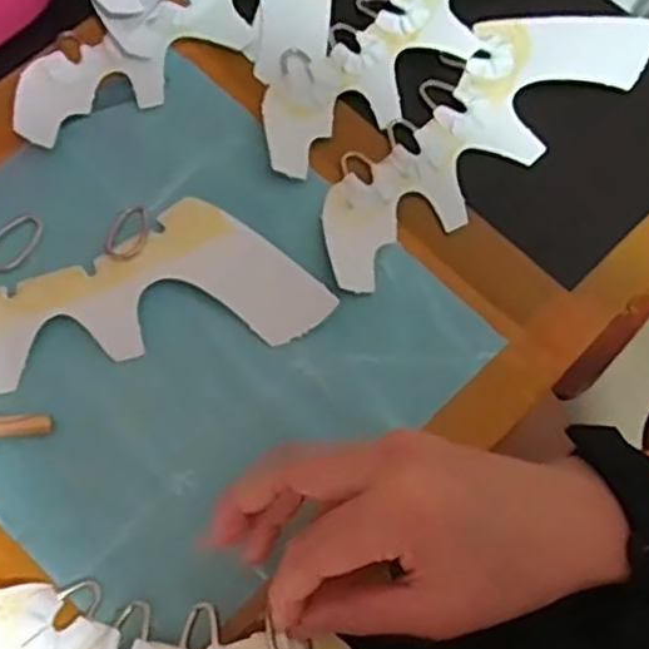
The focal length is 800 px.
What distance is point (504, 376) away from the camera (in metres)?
0.39

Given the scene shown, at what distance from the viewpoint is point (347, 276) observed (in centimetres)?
39.6

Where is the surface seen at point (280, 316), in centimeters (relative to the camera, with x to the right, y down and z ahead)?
(-2.2, -0.4, 39.1)

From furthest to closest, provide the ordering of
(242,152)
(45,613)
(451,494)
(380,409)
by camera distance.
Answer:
1. (242,152)
2. (380,409)
3. (45,613)
4. (451,494)

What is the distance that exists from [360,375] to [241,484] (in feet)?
0.33

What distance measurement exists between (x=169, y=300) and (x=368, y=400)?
108mm

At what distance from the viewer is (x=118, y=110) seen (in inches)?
16.80

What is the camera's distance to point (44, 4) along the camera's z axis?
43.2 cm

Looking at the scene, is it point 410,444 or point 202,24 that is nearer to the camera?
point 410,444

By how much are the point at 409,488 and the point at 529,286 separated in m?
0.17

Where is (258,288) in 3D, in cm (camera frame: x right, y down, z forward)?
(-3.2, -1.7, 39.2)

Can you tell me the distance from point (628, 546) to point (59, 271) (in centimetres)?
28.3

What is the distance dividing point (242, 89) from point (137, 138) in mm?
64

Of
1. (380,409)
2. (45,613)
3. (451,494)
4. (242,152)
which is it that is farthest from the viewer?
(242,152)

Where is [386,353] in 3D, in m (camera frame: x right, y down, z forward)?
(0.030, 0.014, 0.392)

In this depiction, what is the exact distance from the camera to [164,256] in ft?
1.30

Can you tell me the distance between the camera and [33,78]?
42.2 centimetres

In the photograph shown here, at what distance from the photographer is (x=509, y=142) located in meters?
0.43

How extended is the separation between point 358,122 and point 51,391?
21.2cm

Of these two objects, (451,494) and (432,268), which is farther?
(432,268)

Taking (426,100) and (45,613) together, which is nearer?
(45,613)

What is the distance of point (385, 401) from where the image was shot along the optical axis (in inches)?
15.09

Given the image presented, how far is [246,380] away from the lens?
1.261 feet
